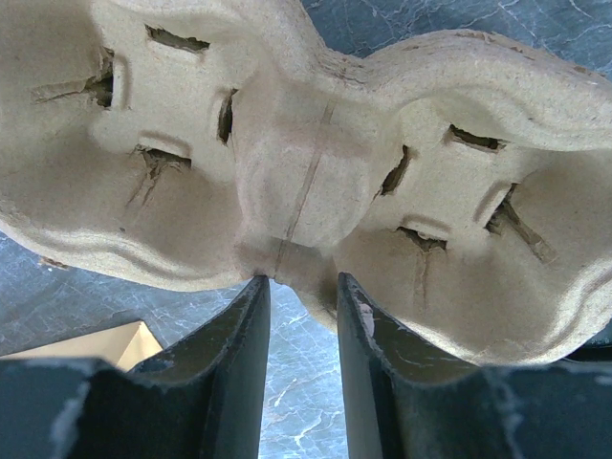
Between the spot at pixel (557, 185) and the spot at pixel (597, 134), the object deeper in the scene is the spot at pixel (557, 185).
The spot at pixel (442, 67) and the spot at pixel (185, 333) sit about 221 mm from each other.
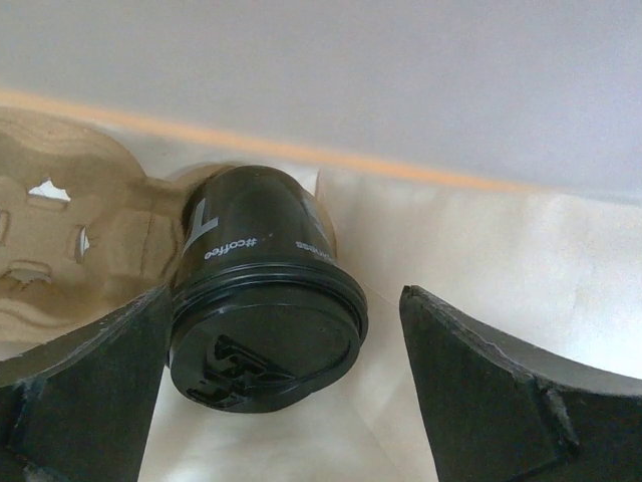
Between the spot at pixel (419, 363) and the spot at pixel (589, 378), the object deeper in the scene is the spot at pixel (419, 363).
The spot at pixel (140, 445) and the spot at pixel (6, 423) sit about 62 mm from each other.
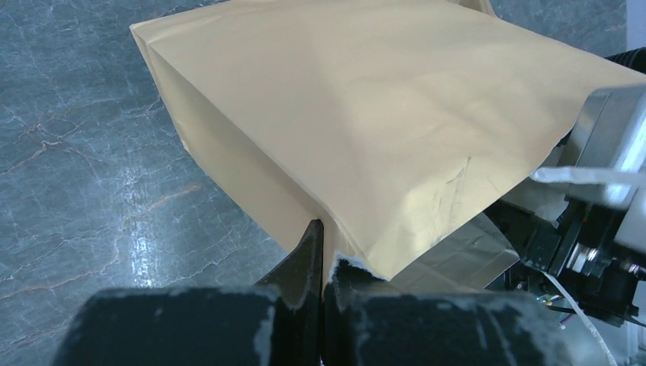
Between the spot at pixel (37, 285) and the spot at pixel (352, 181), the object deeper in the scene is the spot at pixel (37, 285).
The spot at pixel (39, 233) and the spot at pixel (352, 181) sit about 324 mm from each other.
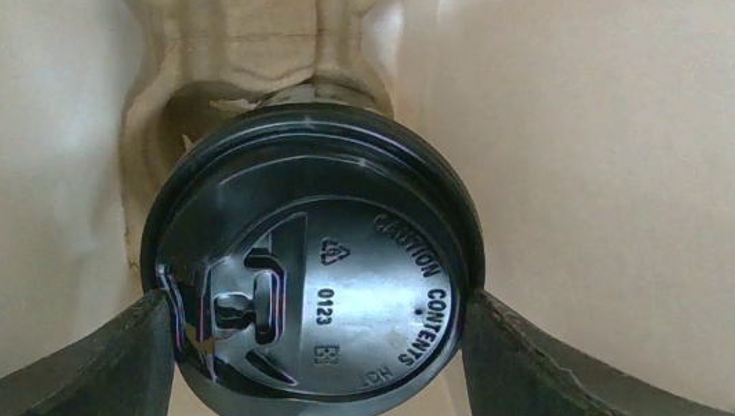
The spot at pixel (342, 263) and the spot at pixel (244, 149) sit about 34 mm from each other.
